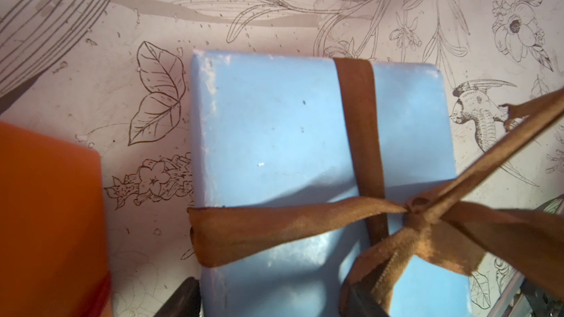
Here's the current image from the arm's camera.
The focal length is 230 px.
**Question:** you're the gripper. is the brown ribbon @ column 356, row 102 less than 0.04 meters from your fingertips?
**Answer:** nope

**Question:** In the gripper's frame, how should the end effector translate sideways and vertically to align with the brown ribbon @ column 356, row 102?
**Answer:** 0.038 meters to the right and 0.063 meters up

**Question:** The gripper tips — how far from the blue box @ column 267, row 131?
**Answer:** 0.062 meters

